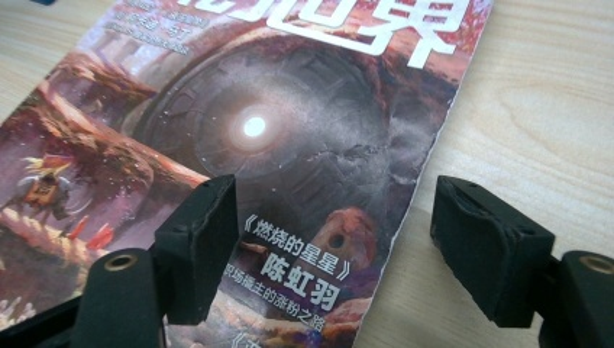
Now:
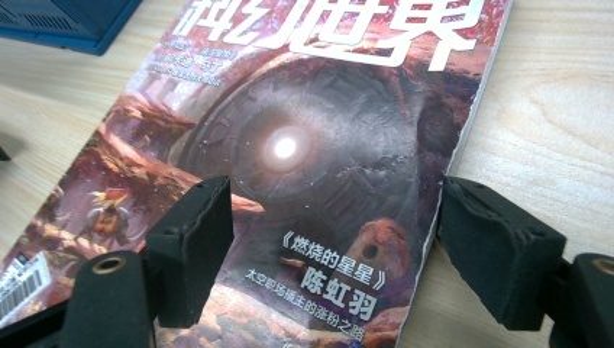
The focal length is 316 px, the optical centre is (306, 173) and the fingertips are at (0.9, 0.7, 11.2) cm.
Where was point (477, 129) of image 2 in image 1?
[449, 127]
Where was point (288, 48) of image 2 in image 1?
[266, 23]
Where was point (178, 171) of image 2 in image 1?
[133, 142]
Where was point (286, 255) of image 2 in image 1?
[247, 240]
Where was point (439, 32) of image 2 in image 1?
[420, 30]
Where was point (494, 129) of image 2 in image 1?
[465, 128]
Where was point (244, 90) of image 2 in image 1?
[213, 62]
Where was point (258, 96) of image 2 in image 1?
[229, 69]
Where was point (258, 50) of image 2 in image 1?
[233, 20]
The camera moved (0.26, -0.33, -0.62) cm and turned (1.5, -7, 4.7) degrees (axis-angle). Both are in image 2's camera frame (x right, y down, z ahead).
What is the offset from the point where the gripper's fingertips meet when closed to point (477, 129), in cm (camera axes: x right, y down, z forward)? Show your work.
Same point in image 1: (449, 127)
Lens distortion: small
Corrected for the turn = (449, 127) rotated by (-1.5, 7, -4.7) degrees = (493, 119)
Disparity in x = 493 - 477 = 16 px
Pixels from centre = 493 - 306 = 187 px
Depth = (focal length × move right - pixels from centre × move ahead) / disparity = (316 × 0.26 - 187 × (-0.62)) / 16 = (82.16 - (-115.94)) / 16 = 198.1 / 16 = 12.4 cm
Right of the camera = (x - centre x) × depth / focal length = (477 - 306) × 12.4 / 316 = 6.7 cm
Down from the camera = (y - centre y) × depth / focal length = (129 - 173) × 12.4 / 316 = -1.7 cm
Offset = (right, down, depth) - fingertips = (6.7, -1.7, 12.4) - (0.9, 0.7, 11.2) = (5.8, -2.4, 1.2) cm
Would closing now pinch that exact spot? no
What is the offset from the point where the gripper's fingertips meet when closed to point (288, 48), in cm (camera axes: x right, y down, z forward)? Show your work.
Same point in image 1: (266, 23)
Lens distortion: small
Corrected for the turn = (266, 23) rotated by (-1.5, 7, -4.7) degrees = (293, 37)
Disparity in y = 37 - 48 = -11 px
Pixels from centre = 37 - 173 = -136 px
Depth = (focal length × move down - pixels from centre × move ahead) / disparity = (316 × (-0.33) - (-136) × (-0.62)) / (-11) = (-104.28 - 84.32) / (-11) = -188.6 / (-11) = 17.1 cm
Right of the camera = (x - centre x) × depth / focal length = (288 - 306) × 17.1 / 316 = -1.0 cm
Down from the camera = (y - centre y) × depth / focal length = (48 - 173) × 17.1 / 316 = -6.8 cm
Offset = (right, down, depth) - fingertips = (-1.0, -6.8, 17.1) - (0.9, 0.7, 11.2) = (-1.9, -7.5, 5.9) cm
Would closing now pinch that exact spot? no
